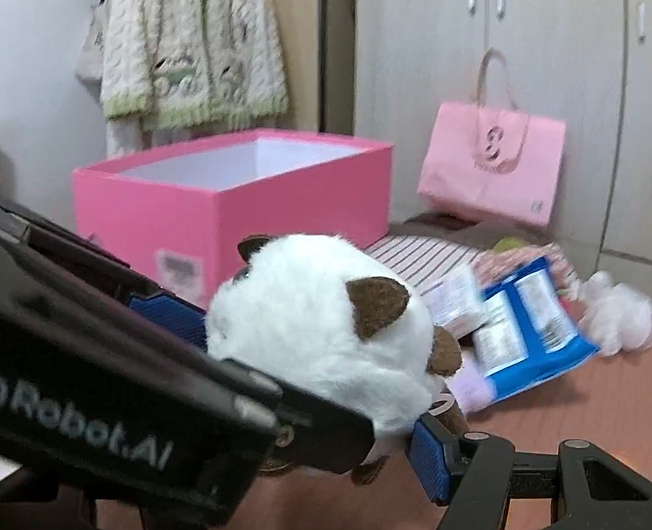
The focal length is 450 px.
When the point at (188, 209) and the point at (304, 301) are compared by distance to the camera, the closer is the point at (304, 301).
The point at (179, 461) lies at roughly 6.7 centimeters from the camera.
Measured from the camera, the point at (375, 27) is 108.4 centimeters away.
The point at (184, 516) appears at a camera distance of 6.7 centimeters.
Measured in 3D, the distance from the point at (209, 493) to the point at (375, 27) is 121.9 centimeters.
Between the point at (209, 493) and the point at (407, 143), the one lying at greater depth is the point at (407, 143).
